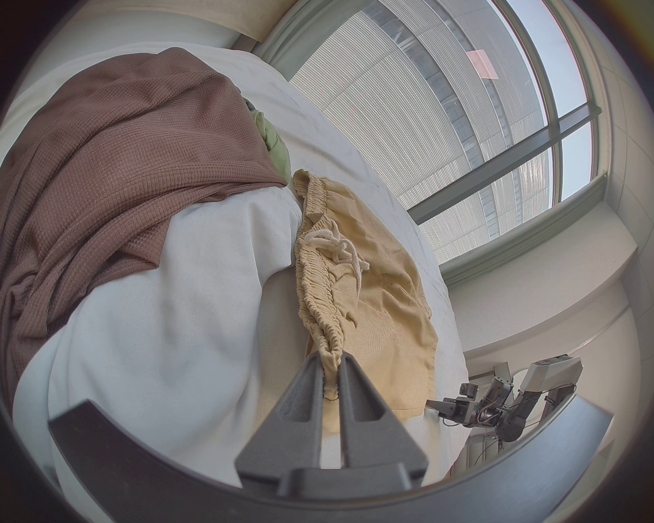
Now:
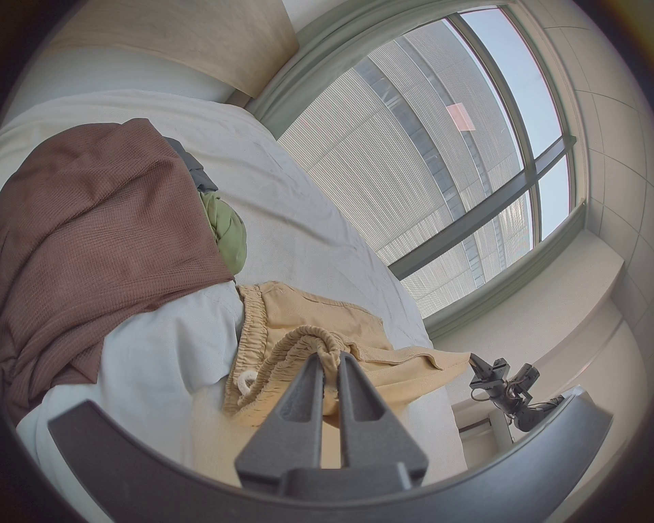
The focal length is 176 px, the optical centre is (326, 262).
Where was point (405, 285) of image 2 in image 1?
[421, 231]
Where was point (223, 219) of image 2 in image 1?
[271, 133]
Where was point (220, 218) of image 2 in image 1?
[269, 131]
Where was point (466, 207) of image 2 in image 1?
[485, 158]
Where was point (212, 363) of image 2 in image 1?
[284, 247]
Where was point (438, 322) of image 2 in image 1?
[451, 270]
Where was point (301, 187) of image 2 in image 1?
[320, 126]
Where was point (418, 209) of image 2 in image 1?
[436, 154]
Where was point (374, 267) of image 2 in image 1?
[395, 207]
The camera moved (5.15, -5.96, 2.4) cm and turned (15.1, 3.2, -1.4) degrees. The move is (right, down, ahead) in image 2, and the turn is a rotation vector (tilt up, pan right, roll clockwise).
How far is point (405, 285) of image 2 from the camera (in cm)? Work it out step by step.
Match in image 1: (421, 231)
Lens distortion: too large to triangulate
Depth: about 152.4 cm
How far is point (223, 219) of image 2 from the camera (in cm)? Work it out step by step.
Match in image 1: (271, 133)
Lens distortion: too large to triangulate
Depth: about 20.5 cm
